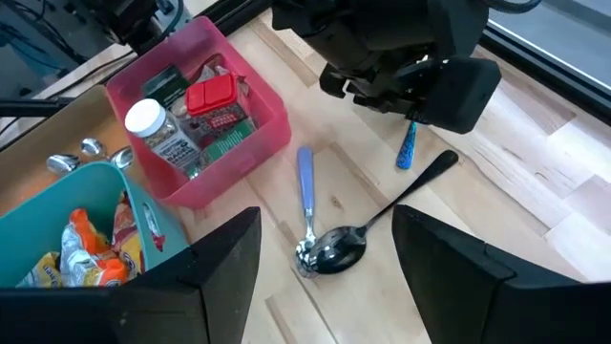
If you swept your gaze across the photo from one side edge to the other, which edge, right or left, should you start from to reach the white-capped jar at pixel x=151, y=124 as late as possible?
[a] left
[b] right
b

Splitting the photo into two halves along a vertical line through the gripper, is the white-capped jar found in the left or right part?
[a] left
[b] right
a

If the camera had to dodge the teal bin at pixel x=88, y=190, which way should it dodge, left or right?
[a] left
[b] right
b

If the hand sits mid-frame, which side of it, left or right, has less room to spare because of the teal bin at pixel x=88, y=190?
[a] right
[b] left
b

